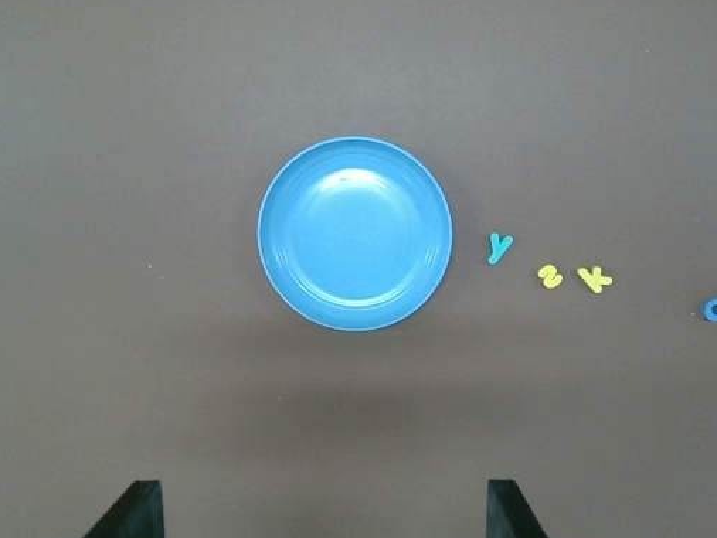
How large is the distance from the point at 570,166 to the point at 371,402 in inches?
12.89

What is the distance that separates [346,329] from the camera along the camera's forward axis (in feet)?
1.868

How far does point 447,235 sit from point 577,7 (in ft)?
0.848

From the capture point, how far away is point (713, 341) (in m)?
0.581

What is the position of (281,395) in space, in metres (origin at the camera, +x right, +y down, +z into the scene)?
(-0.086, 0.142, 0.609)

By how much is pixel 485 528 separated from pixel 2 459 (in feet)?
1.863

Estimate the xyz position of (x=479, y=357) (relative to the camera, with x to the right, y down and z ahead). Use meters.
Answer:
(0.132, 0.097, 0.594)

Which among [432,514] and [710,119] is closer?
[710,119]

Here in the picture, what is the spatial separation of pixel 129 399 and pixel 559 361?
1.575 ft

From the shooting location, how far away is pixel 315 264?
1.899ft

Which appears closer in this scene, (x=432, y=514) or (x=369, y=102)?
(x=369, y=102)

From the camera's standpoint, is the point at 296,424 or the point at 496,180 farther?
the point at 296,424

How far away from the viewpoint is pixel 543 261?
1.895ft

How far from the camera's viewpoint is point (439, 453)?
609 millimetres

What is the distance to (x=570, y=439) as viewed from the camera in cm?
60.1

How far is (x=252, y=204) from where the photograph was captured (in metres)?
0.583

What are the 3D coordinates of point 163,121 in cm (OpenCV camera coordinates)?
(-20.3, -15.4, 57.5)

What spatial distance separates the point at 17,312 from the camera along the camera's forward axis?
60.9 cm

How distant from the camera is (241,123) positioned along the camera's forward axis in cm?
57.3

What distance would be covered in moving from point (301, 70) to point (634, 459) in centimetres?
55.5

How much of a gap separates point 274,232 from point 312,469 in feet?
0.893
